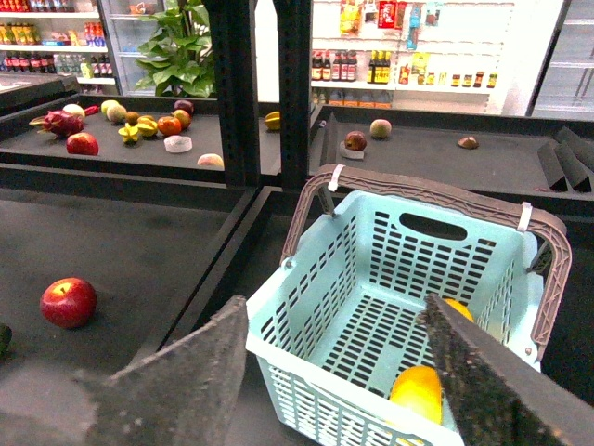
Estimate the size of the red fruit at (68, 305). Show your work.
Physical size ≈ 8.3 cm
Edge pixels: (68, 278), (68, 328)
Size in pixels = 328 − 278 = 50 px
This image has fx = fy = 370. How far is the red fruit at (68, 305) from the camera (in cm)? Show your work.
Distance from the camera = focal length × physical size ÷ size in pixels = 370 × 8.3 ÷ 50 = 61.4 cm
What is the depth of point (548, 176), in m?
1.159
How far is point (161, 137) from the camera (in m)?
1.474
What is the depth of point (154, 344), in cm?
53.2
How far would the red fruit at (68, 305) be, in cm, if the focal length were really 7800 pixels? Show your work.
Distance from the camera = focal length × physical size ÷ size in pixels = 7800 × 8.3 ÷ 50 = 1294.8 cm
